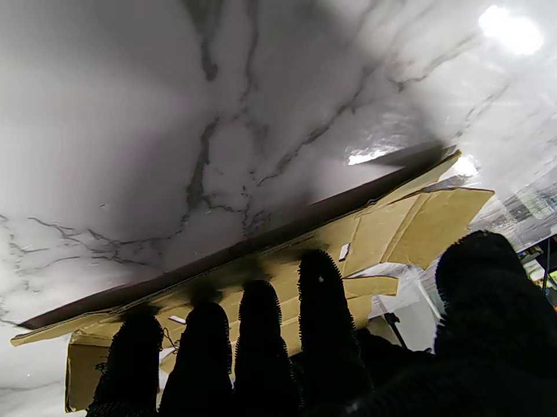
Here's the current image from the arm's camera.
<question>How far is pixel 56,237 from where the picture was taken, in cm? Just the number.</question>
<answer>8</answer>
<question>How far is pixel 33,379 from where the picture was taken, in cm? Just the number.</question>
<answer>18</answer>
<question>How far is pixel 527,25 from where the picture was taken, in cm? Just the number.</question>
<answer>8</answer>
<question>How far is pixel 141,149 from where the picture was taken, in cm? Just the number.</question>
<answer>7</answer>
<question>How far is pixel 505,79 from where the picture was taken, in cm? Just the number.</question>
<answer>10</answer>
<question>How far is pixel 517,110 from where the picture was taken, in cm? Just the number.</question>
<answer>12</answer>
